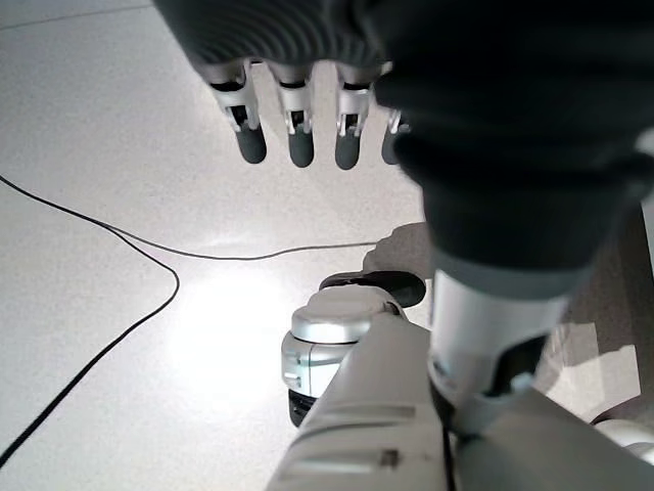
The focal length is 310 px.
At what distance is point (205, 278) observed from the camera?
2.172ft

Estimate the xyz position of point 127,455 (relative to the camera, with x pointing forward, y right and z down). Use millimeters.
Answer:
(665, -404, 398)

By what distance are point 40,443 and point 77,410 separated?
12.3cm

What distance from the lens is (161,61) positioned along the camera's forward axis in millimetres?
708

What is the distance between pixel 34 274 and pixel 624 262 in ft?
3.880

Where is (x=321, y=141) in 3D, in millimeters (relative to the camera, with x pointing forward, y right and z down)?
(661, 3, -261)

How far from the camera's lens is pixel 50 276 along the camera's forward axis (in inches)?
27.71

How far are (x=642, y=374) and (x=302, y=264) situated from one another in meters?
0.642

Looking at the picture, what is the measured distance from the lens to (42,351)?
696 millimetres

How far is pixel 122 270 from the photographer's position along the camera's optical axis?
2.247ft

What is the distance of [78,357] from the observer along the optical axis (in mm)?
686

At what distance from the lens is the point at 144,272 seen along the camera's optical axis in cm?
67.9

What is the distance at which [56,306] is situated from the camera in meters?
0.698

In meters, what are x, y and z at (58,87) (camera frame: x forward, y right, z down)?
(0.740, -0.602, -0.410)

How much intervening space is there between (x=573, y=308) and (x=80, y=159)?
105.7cm

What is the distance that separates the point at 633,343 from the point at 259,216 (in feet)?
2.402

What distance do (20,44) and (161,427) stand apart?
37.59 inches

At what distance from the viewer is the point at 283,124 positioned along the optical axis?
0.672 meters
